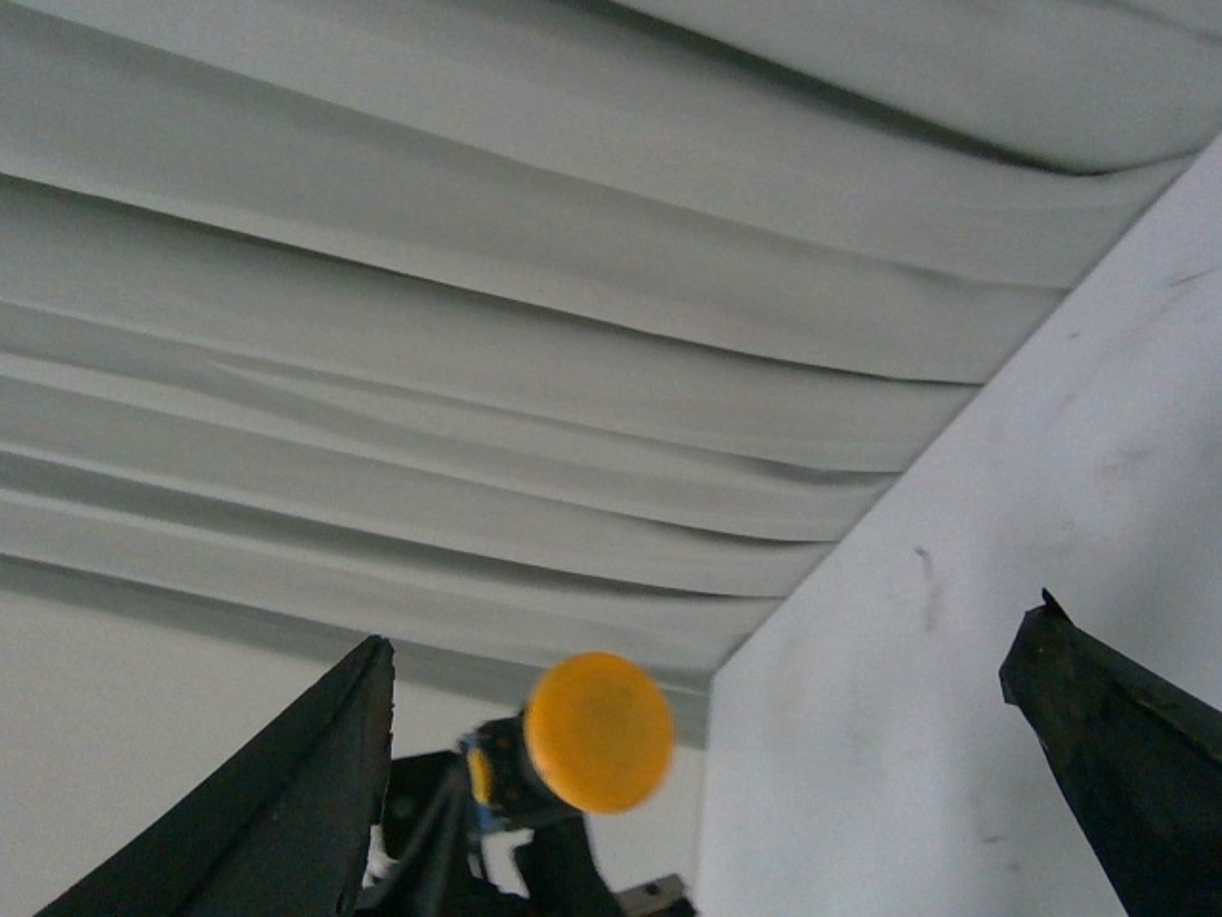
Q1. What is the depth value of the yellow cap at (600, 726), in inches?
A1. about 7.2 inches

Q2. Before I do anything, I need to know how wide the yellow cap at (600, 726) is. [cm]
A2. about 3.6 centimetres

